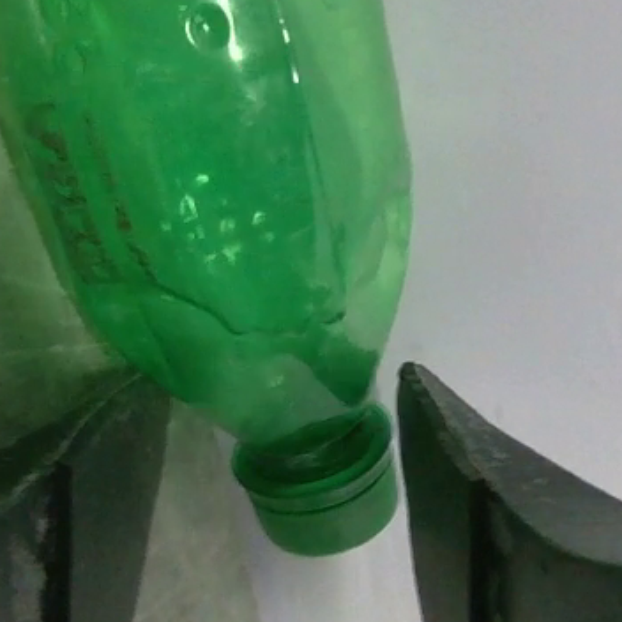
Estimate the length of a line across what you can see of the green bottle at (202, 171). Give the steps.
Physical size ≈ 5.7 cm
Edges: (45, 234), (396, 95)
Apparent size = √((396 − 45)² + (234 − 95)²) = 378 px
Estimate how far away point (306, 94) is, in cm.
10.0
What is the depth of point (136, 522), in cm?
12.5
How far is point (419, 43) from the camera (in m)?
0.143
